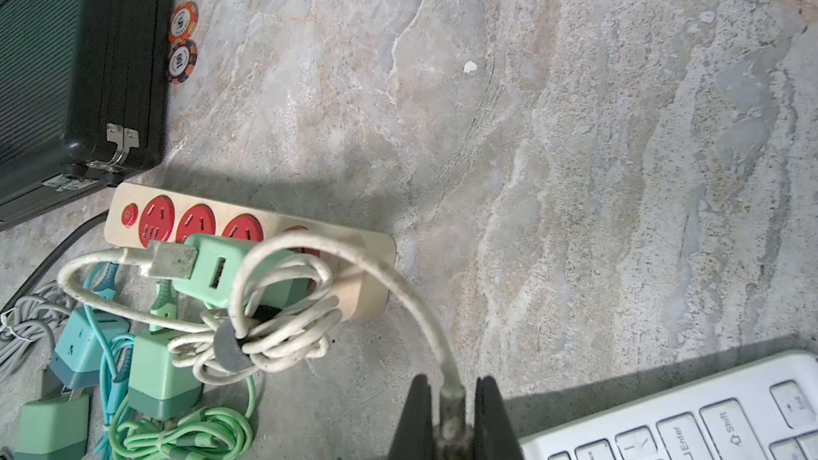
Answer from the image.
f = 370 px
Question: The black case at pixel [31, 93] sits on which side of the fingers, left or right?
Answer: The answer is left.

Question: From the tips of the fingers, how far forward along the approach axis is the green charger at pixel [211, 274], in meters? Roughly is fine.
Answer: Around 0.07 meters to go.

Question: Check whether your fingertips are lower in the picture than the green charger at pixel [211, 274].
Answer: Yep.

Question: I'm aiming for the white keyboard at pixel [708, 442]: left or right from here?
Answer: Pretty sure it's right.

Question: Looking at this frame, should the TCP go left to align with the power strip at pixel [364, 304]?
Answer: yep

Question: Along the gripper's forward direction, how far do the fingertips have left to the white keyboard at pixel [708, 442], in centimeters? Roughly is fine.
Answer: Still 3 centimeters.

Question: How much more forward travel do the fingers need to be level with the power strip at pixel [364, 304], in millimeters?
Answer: About 88 millimeters, forward only.

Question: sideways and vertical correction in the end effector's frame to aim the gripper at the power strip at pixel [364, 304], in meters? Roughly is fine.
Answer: Move 0.05 meters left and 0.05 meters down.

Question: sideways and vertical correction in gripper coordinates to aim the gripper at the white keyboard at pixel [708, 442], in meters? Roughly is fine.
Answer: Move 0.10 meters right and 0.06 meters down.

